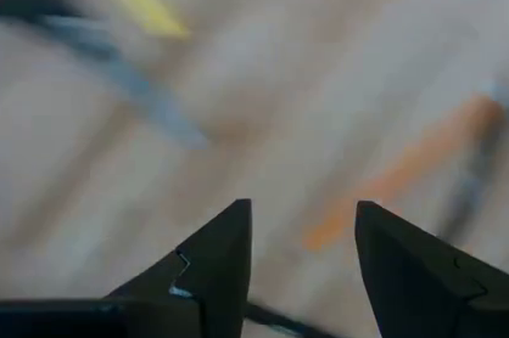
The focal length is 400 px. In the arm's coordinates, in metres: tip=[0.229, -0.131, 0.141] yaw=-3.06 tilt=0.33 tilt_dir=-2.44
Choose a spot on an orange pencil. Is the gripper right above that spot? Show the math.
Orange pencil: pixel (410, 169)
Where the gripper would land: (225, 144)
Error right in the image ≈ 0.127 m
Error up in the image ≈ -0.021 m
Image right, in the arm's axes = (cos(yaw), sin(yaw)) = (cos(-3.06), sin(-3.06)) = (-0.997, -0.082)
Image up, in the arm's axes = (-sin(yaw), cos(yaw)) = (0.082, -0.997)
Move = error right × image right + error up × image up = 0.127 × (-0.997, -0.082) + (-0.021) × (0.082, -0.997) = (-0.128, 0.011) m
Goal = tip + move = (0.229, -0.131) + (-0.128, 0.011) = (0.101, -0.120) m
Length of the move = √((-0.128)² + 0.011²) = 0.128 m
Lined up (within 0.02 m)? 0.128 ≥ 0.02, so no
